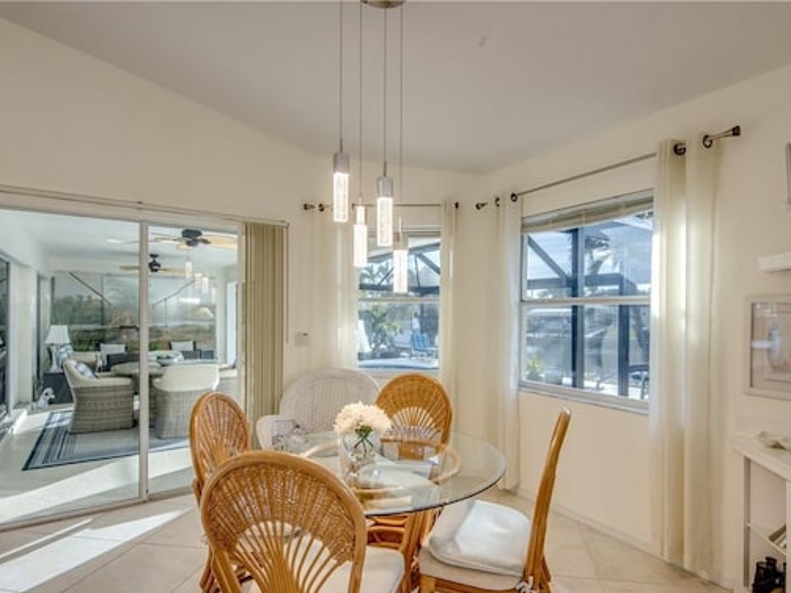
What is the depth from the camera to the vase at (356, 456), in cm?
195.8
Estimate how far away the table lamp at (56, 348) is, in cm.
315.2
